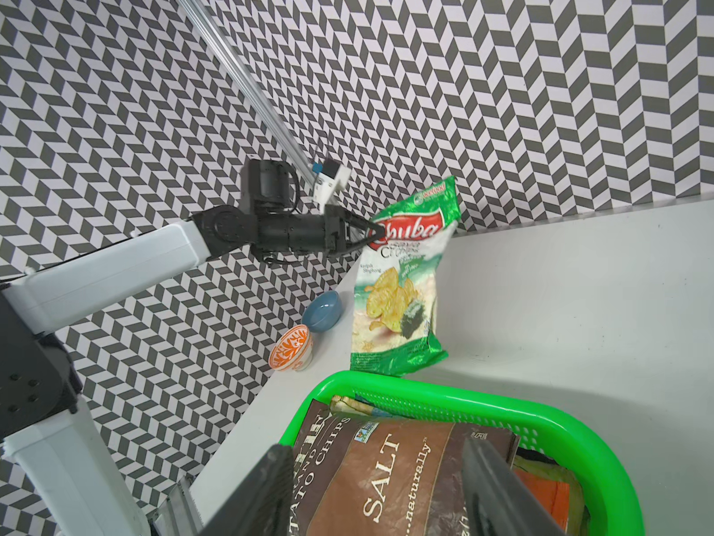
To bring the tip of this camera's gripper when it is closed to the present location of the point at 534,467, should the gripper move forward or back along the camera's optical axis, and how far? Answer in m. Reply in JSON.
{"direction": "forward", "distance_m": 0.146}

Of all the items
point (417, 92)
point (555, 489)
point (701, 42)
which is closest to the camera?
point (555, 489)

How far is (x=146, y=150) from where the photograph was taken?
0.637m

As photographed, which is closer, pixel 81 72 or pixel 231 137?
pixel 81 72

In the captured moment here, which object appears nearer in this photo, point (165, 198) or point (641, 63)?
point (641, 63)

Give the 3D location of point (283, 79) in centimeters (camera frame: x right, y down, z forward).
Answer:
(-16.7, -39.9, 69.7)

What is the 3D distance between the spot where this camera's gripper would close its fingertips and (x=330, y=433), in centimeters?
25.8

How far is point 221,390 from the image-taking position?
27.56 inches

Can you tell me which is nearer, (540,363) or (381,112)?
(540,363)

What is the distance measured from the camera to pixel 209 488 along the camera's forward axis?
548mm

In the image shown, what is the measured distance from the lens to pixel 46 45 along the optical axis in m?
0.550

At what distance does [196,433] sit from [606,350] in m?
0.769

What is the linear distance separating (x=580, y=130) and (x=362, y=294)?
386 millimetres

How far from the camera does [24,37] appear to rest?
0.534 metres

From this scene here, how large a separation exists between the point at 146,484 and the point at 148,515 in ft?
0.192

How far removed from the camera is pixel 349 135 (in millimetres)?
689

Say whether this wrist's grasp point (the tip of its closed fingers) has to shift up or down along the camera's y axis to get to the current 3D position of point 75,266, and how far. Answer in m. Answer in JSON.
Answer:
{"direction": "up", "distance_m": 0.055}

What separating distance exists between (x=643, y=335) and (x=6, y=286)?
640 mm

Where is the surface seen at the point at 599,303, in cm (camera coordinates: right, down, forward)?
(31.0, 4.2, 38.0)

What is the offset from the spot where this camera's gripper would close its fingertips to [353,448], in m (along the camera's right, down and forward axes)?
(-0.004, 0.111, 0.194)

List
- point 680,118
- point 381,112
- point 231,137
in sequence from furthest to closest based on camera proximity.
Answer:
point 231,137 → point 381,112 → point 680,118

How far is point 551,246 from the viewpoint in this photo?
1.608 feet

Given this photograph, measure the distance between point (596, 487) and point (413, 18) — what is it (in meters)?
0.570

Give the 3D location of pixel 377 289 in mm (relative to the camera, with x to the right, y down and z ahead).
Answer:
(33, 31, 447)

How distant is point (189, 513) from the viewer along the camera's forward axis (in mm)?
540

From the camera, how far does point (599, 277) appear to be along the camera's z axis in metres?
0.406

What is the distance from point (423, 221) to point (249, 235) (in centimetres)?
24.5
